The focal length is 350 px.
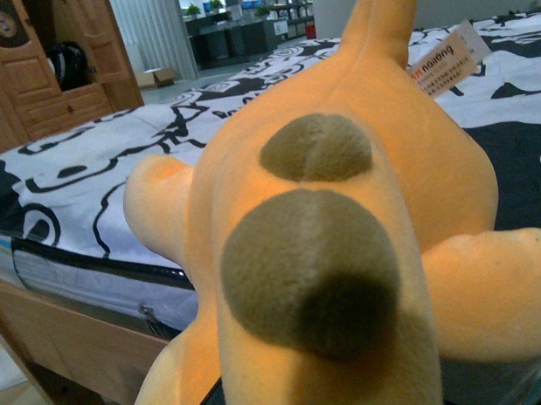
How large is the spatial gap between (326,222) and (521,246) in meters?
0.062

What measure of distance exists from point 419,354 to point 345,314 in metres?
0.021

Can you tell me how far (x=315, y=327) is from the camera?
0.078m

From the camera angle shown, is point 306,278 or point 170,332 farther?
point 170,332

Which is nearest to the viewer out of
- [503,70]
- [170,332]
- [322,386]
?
[322,386]

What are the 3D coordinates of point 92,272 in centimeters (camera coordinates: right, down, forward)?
(-17.9, 7.1, 34.6)

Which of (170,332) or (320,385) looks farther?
(170,332)

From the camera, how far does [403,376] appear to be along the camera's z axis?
79 millimetres

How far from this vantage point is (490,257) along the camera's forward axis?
0.099 metres

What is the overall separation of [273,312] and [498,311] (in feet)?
0.207

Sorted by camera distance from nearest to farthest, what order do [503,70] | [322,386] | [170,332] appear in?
[322,386]
[170,332]
[503,70]

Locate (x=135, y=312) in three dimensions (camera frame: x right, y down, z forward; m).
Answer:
(-0.134, 0.108, 0.341)

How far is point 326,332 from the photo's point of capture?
78mm

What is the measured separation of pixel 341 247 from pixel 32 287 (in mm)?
472

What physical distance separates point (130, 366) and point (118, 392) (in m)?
0.092

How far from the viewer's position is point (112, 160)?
462 millimetres

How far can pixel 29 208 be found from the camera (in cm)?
40.1

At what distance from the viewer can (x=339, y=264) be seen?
0.079 meters

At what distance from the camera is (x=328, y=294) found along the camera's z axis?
78mm

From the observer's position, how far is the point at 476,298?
0.095 m

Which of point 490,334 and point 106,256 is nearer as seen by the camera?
point 490,334

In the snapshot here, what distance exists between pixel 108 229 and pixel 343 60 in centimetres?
28.2

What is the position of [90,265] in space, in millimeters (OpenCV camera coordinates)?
(-180, 63, 344)
